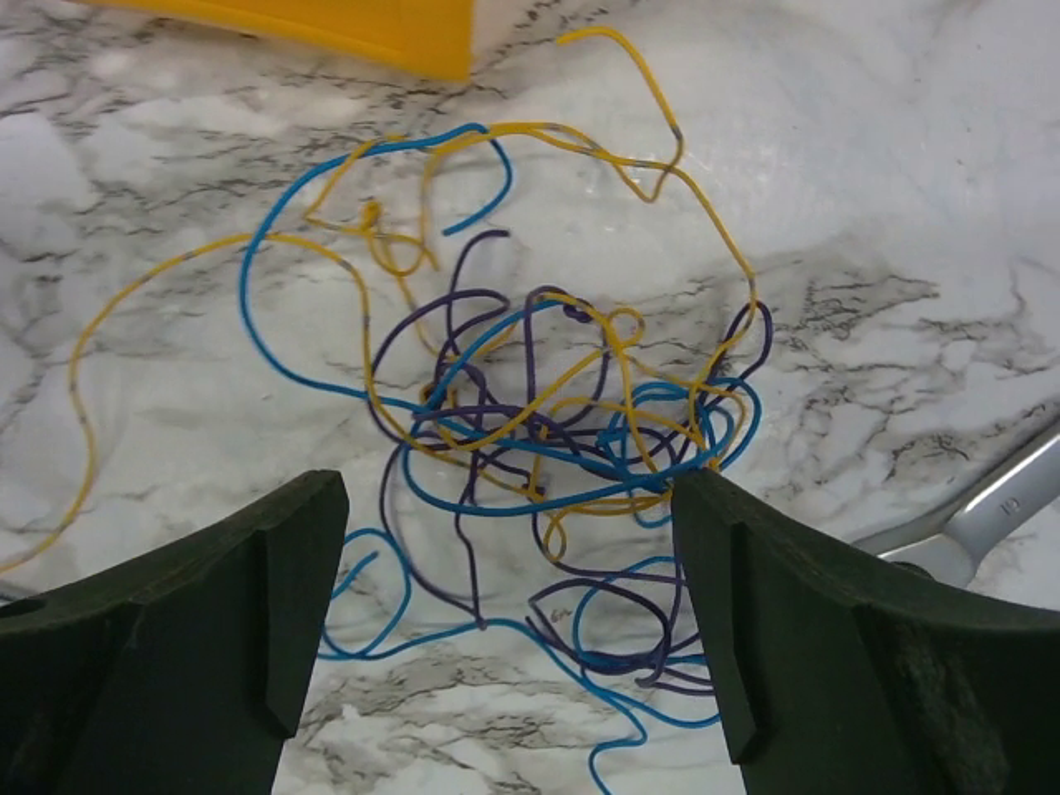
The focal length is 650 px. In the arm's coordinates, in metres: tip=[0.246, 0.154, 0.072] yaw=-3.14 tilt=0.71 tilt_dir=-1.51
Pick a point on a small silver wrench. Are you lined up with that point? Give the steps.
Small silver wrench: at (944, 542)
Going straight down, the gripper lands at: (523, 437)
Error right in the picture ~ 0.131 m
Error up in the picture ~ -0.033 m
Picture right, in the arm's axes = (cos(yaw), sin(yaw)) = (cos(-3.14), sin(-3.14)) = (-1.000, -0.002)
Picture up, in the arm's axes = (-sin(yaw), cos(yaw)) = (0.002, -1.000)
Move = error right * picture right + error up * picture up = 0.131 * (-1.000, -0.002) + (-0.033) * (0.002, -1.000) = (-0.131, 0.033) m
Target = tip + move = (0.246, 0.154) + (-0.131, 0.033) = (0.115, 0.187) m
Length of the move = sqrt((-0.131)**2 + 0.033**2) = 0.135 m
Lined up (within 0.02 m)? 0.135 >= 0.02, so no
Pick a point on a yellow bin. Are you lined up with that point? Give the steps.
Yellow bin: at (424, 37)
Going straight down, the gripper lands at: (523, 437)
Error right in the picture ~ -0.018 m
Error up in the picture ~ 0.102 m
Picture right, in the arm's axes = (cos(yaw), sin(yaw)) = (cos(-3.14), sin(-3.14)) = (-1.000, -0.002)
Picture up, in the arm's axes = (-sin(yaw), cos(yaw)) = (0.002, -1.000)
Move = error right * picture right + error up * picture up = -0.018 * (-1.000, -0.002) + 0.102 * (0.002, -1.000) = (0.018, -0.102) m
Target = tip + move = (0.246, 0.154) + (0.018, -0.102) = (0.264, 0.052) m
Length of the move = sqrt(0.018**2 + (-0.102)**2) = 0.104 m
Lined up (within 0.02 m)? 0.104 >= 0.02, so no
